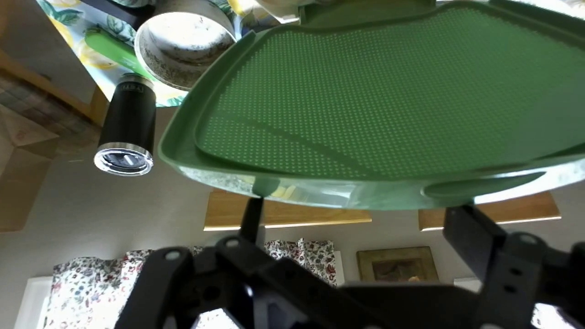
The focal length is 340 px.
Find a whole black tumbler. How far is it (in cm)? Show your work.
Location: (128, 120)
Edge pixels: (120, 175), (145, 78)
Size in the image = sqrt((145 - 120)**2 + (175 - 78)**2) = 100 px
Real size ~ 19.0 cm
Distance from the camera = focal length * real size / size in the image = 340 * 19.0 / 100 = 64.6 cm
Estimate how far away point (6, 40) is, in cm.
141.1
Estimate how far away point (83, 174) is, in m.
1.59
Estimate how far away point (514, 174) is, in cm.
13.5
